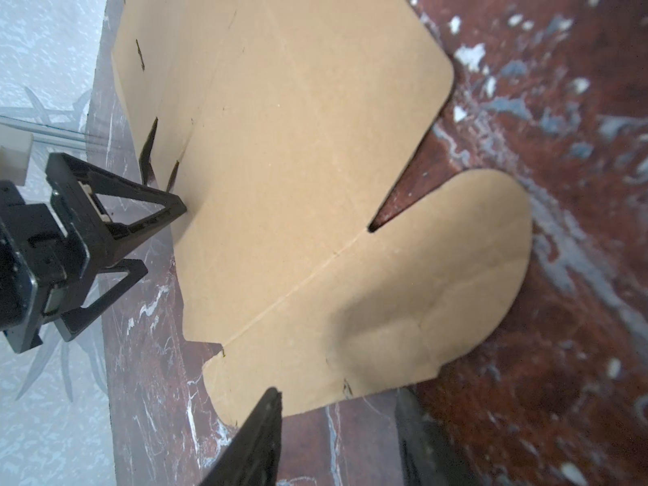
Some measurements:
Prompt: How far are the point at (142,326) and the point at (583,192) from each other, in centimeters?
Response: 40.3

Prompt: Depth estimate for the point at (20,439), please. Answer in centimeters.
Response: 47.6

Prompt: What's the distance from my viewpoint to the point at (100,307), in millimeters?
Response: 243

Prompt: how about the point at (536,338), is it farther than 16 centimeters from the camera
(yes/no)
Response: No.

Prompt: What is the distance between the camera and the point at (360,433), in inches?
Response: 4.3

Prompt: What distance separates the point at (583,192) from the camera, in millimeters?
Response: 63

